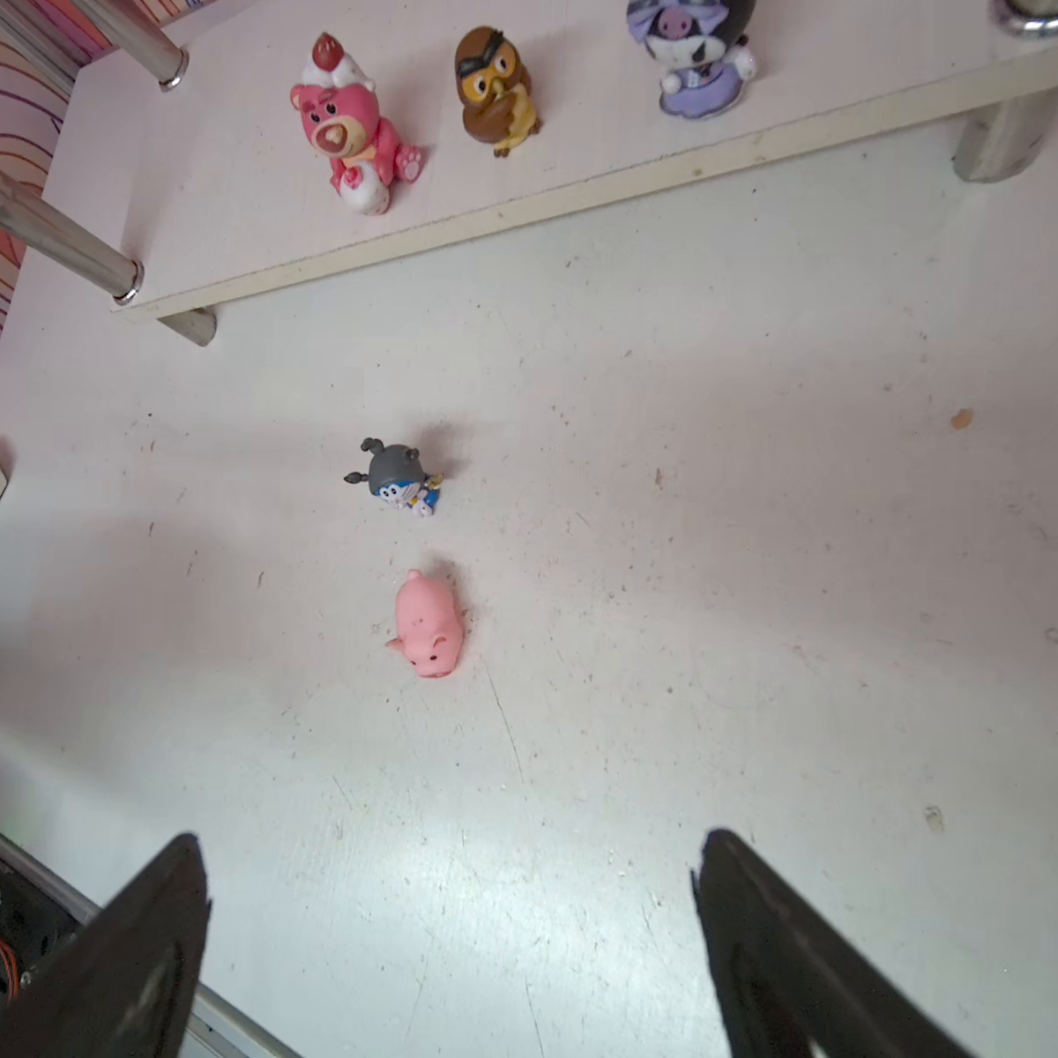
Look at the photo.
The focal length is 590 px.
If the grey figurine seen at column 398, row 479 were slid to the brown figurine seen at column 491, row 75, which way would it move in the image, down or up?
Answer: Up.
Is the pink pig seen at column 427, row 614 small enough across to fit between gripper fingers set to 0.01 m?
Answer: No.
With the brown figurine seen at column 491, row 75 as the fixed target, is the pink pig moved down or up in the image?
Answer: Up.
